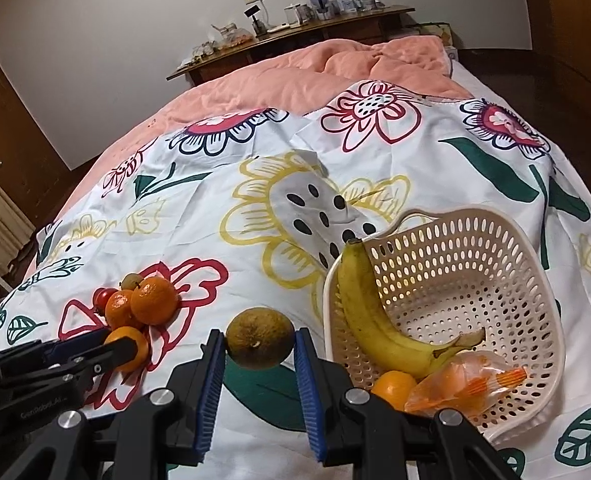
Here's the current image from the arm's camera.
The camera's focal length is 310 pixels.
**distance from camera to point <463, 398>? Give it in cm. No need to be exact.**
15 cm

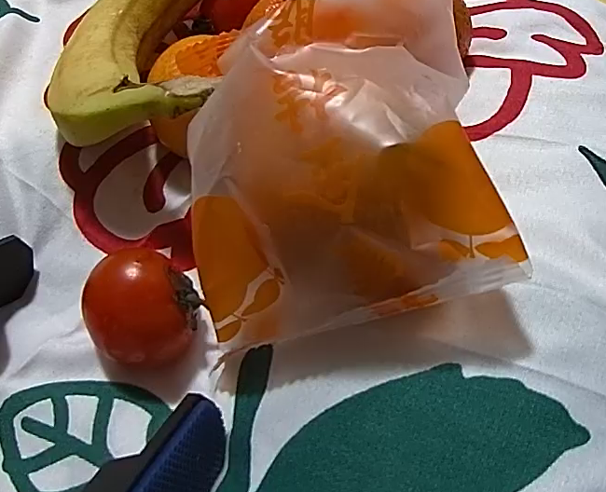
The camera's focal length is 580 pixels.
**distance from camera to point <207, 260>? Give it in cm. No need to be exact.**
12 cm

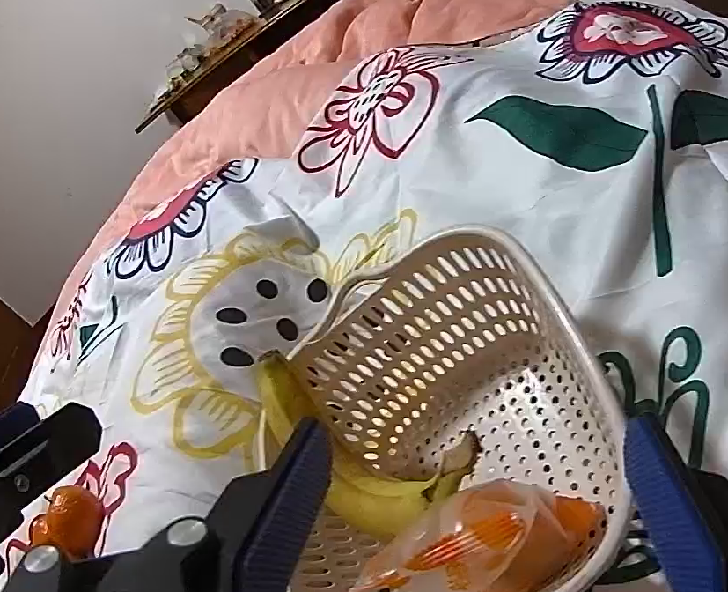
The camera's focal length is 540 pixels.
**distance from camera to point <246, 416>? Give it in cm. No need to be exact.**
29 cm

